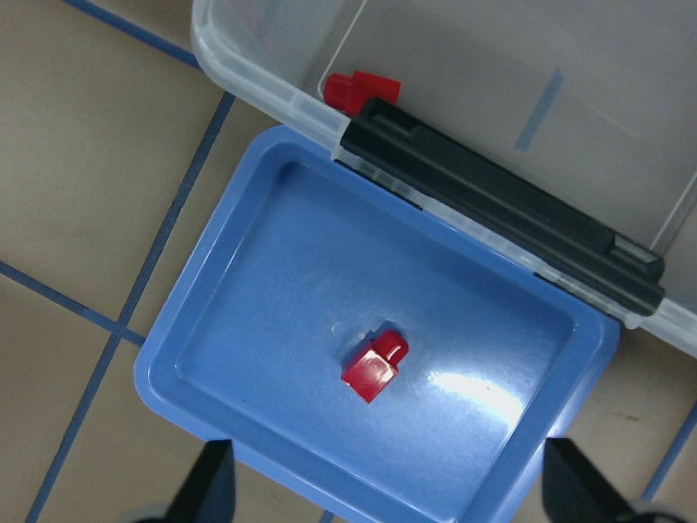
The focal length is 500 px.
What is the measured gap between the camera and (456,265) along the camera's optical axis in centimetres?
42.6

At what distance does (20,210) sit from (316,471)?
345mm

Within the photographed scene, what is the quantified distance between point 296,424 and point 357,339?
93mm

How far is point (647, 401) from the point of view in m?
0.429

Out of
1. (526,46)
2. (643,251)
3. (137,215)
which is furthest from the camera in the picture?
(137,215)

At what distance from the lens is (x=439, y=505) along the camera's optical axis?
1.451ft

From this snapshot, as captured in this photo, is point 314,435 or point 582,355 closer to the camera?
point 582,355

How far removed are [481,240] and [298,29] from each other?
0.739ft

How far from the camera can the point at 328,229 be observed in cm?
42.9

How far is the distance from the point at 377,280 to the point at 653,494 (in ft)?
0.994

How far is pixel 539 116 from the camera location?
41.3 centimetres

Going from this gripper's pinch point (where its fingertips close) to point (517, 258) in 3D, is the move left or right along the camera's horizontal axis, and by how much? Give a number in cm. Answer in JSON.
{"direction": "right", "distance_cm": 7.5}

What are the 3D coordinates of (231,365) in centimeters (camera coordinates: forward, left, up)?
(44.1, 10.7, -9.2)

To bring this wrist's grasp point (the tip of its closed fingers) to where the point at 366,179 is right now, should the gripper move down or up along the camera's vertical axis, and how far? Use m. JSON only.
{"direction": "up", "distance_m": 0.102}

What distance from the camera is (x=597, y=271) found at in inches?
9.93

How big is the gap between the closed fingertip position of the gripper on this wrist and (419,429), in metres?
0.295

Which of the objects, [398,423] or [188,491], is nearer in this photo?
[188,491]

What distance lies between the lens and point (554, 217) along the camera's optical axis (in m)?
0.256

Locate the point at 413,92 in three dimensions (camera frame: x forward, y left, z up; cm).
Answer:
(41.6, -5.0, 13.9)

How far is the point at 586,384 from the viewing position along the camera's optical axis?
1.323 ft

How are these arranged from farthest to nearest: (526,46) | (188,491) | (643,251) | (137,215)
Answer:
(137,215), (526,46), (643,251), (188,491)

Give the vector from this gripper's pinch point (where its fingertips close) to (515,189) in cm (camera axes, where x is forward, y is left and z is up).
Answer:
(9.7, -7.1, 9.5)

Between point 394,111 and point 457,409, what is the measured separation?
278mm

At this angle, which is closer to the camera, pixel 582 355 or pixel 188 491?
pixel 188 491

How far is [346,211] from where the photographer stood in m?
0.427

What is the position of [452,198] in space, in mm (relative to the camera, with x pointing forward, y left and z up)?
(254, -50, 31)

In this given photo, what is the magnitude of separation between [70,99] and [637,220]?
0.491 meters
